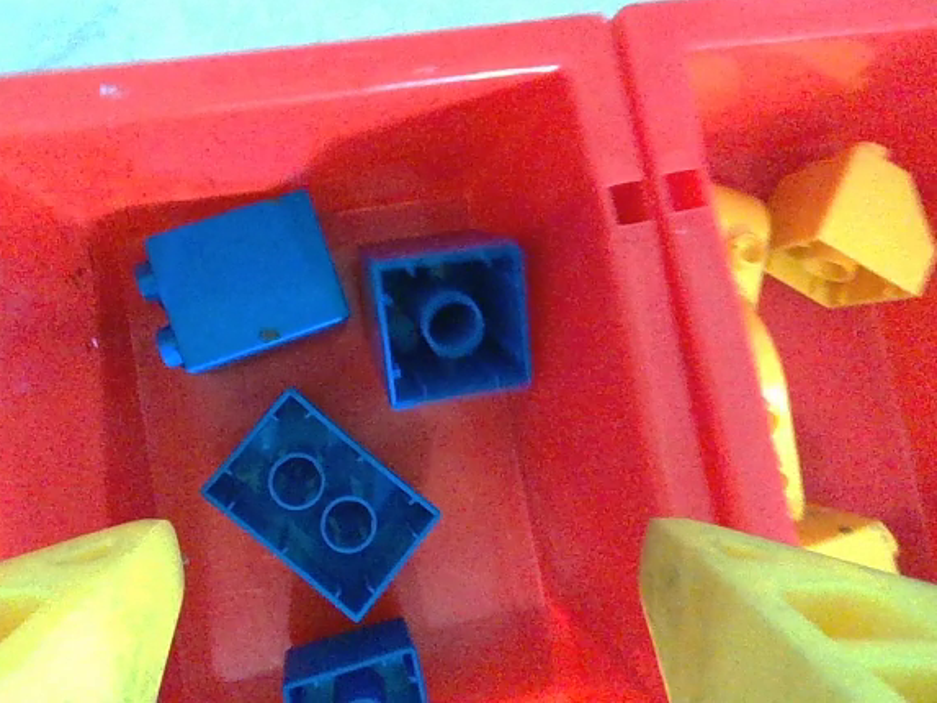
Is the tool tip left of the red bins at (635, 303)? yes
How far ahead along the tool axis is the red bins at (635, 303) from the TCP? approximately 2.9cm
